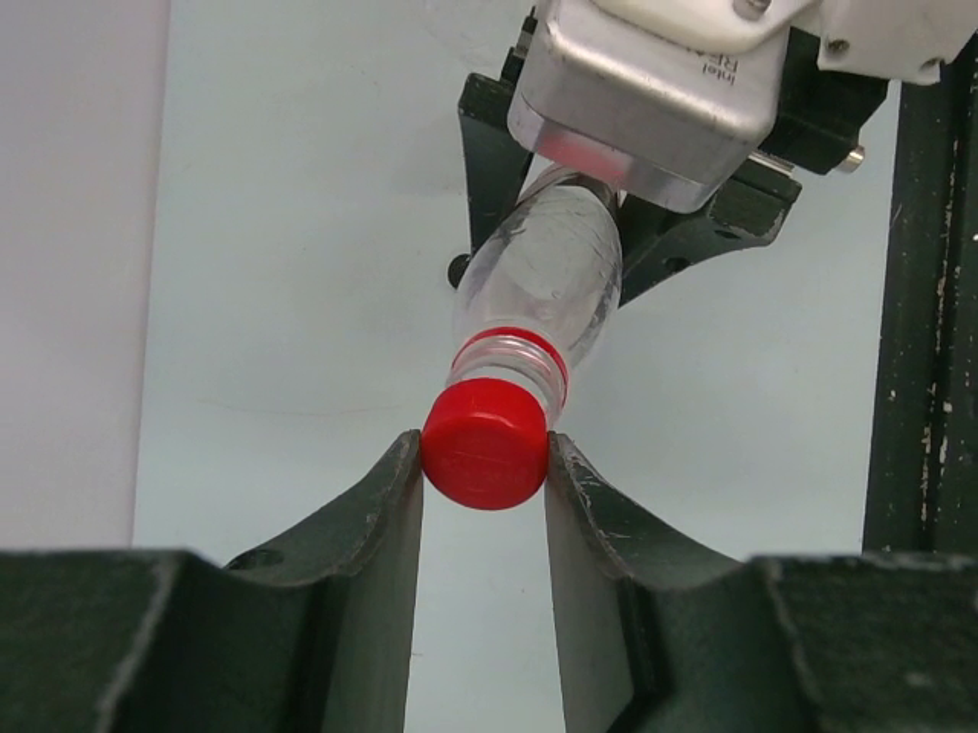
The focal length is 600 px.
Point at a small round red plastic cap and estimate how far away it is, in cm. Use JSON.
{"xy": [483, 435], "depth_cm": 13.2}
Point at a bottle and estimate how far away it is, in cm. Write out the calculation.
Position in the image: (541, 286)
Edge pixels: (455, 310), (581, 364)
Size in the image = √((581 - 455)² + (364 - 310)²) = 137 px
Real size ≈ 4.0 cm
Distance from the camera = focal length · real size / size in the image = 600 · 4.0 / 137 = 17.5 cm
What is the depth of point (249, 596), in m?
0.043
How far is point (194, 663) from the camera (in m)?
0.041
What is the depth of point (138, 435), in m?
0.669
